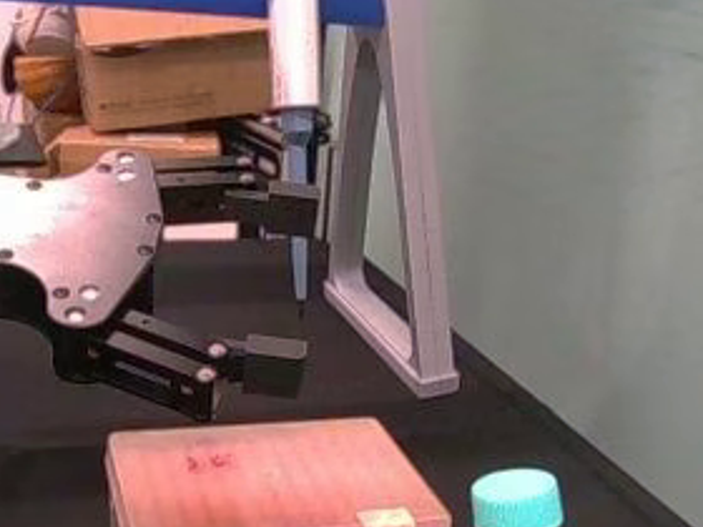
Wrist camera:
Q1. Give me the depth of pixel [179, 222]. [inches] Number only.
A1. 13.5

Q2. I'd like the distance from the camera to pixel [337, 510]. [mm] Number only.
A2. 355

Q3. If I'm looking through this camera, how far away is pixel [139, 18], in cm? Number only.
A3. 171.0

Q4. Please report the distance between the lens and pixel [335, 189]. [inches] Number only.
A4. 26.1

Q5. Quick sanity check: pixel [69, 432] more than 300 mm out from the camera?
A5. Yes

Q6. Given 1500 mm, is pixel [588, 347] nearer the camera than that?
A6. Yes

